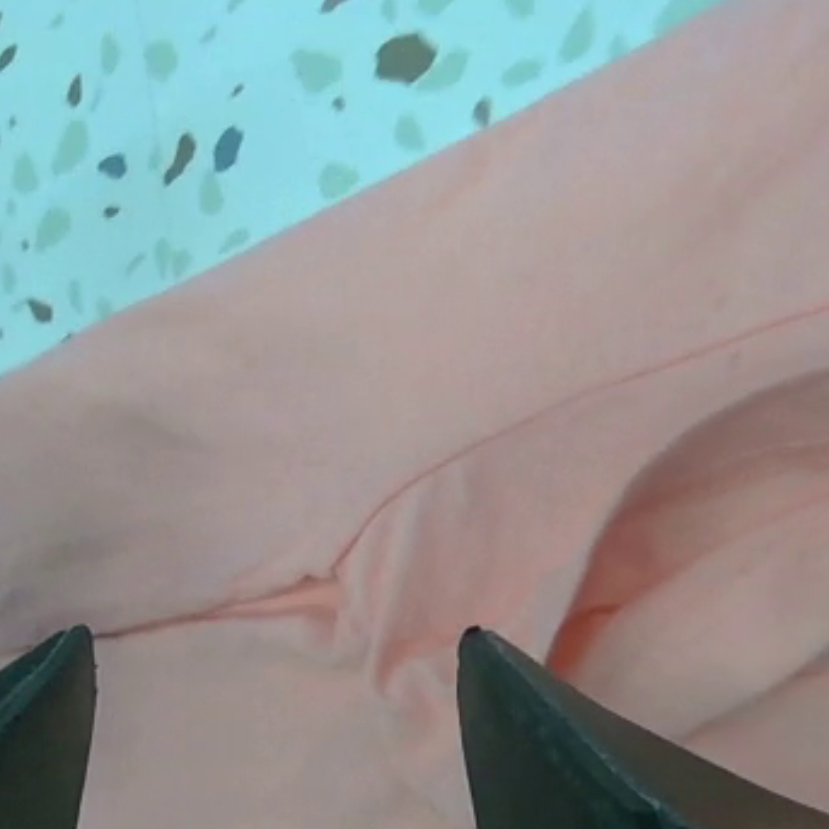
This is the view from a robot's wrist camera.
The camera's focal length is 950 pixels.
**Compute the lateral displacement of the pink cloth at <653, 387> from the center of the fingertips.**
9.8 cm right

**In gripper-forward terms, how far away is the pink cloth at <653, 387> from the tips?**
10.8 cm

